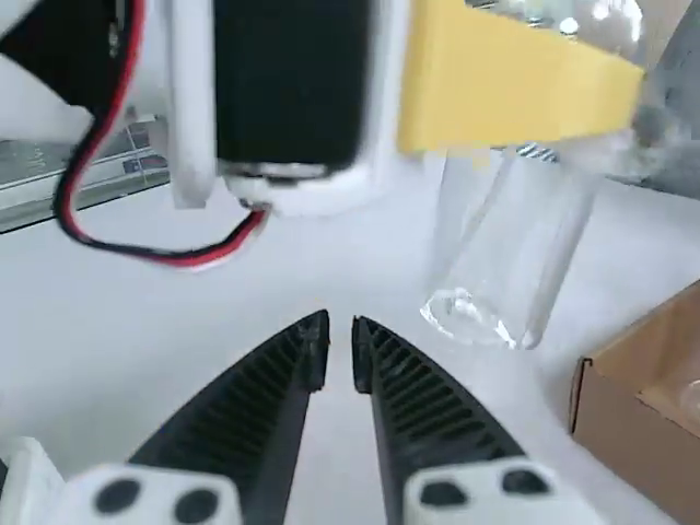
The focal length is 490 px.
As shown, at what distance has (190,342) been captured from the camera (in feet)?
1.151

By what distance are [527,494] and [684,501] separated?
0.616 ft

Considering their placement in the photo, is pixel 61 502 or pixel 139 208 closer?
pixel 61 502

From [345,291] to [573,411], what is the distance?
190mm

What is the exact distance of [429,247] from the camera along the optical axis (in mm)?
438

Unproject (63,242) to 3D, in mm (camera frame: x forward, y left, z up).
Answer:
(499, 298, 21)

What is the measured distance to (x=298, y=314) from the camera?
1.206 ft

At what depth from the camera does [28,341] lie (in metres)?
0.363

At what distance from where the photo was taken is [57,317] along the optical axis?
0.387 meters

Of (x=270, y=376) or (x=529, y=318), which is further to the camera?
(x=529, y=318)

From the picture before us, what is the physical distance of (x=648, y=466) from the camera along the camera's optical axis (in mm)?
219

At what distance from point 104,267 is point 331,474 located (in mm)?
313

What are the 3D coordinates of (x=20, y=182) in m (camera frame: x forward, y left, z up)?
(0.558, 0.384, 0.091)

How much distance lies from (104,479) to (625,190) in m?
0.541

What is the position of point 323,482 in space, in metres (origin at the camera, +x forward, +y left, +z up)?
(0.247, 0.018, -0.110)

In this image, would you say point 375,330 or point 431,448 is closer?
point 431,448

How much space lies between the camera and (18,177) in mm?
556

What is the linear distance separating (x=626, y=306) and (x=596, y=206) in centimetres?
16.4

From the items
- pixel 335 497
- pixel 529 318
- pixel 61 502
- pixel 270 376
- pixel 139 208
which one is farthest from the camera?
pixel 139 208

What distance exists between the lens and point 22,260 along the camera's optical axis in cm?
47.3

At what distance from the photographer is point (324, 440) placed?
0.881 ft

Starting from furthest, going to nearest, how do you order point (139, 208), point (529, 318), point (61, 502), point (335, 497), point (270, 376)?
point (139, 208), point (529, 318), point (335, 497), point (270, 376), point (61, 502)

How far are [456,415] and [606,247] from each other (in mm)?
375
